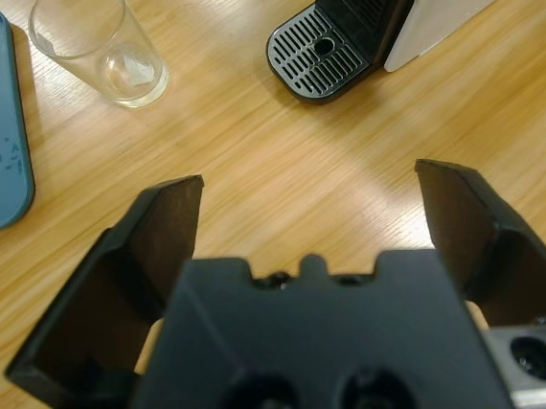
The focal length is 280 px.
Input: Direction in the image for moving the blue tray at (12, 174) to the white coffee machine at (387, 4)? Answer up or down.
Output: Up
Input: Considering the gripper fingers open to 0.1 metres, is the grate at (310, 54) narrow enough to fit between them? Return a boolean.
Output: True
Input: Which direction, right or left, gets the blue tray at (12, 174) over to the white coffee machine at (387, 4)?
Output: Right
